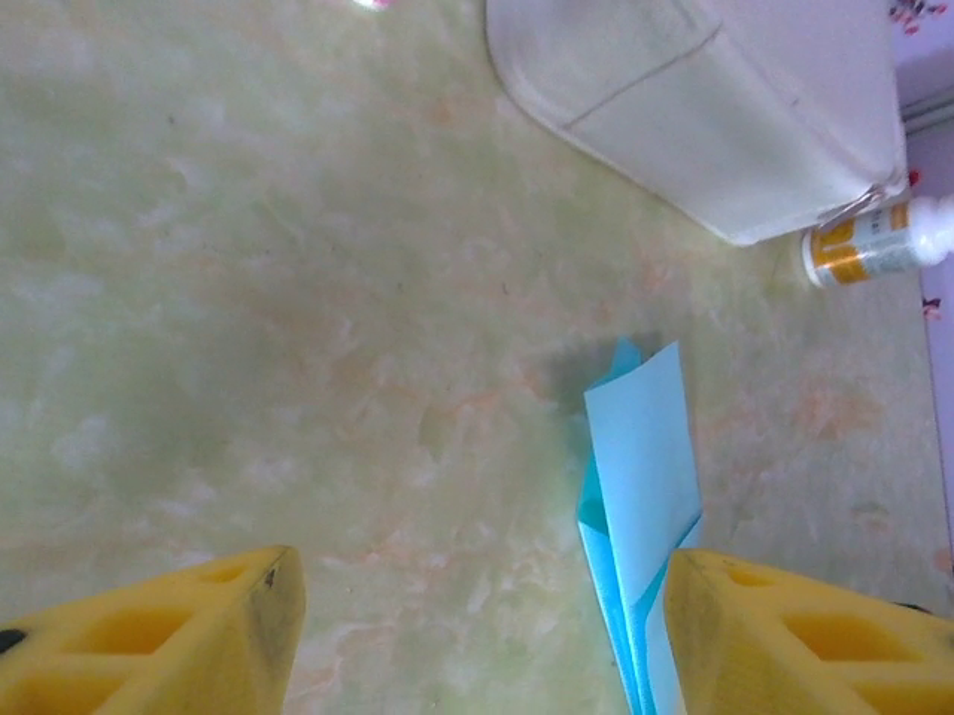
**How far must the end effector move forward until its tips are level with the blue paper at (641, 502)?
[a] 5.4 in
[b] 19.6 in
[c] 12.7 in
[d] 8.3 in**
a

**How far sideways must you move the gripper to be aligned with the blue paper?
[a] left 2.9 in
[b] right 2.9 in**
b

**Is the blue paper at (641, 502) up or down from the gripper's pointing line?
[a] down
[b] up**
a

